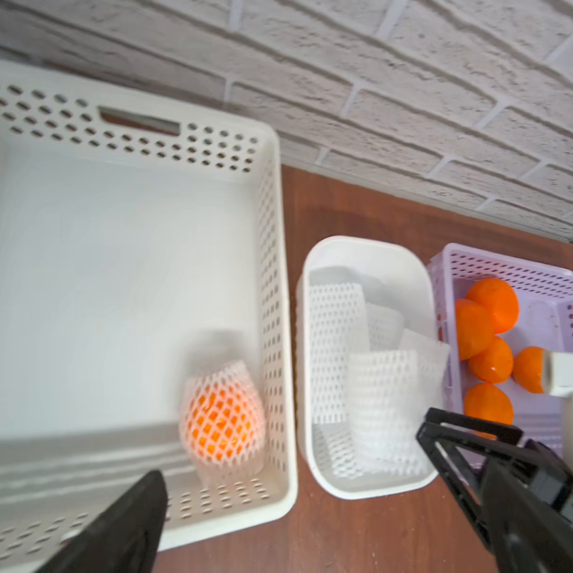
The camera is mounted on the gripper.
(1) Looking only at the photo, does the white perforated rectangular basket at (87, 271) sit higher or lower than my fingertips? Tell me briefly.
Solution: The white perforated rectangular basket at (87, 271) is higher in the photo.
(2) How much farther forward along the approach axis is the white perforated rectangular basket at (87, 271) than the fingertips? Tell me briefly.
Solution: Still 22.6 cm.
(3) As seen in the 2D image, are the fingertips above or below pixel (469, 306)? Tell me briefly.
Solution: In the 2D image, the fingertips are below pixel (469, 306).
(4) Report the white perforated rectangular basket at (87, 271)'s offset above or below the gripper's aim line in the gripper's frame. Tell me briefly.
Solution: Go 3.3 cm down.
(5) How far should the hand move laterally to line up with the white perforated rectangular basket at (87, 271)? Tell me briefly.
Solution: 23.2 cm left, more or less.
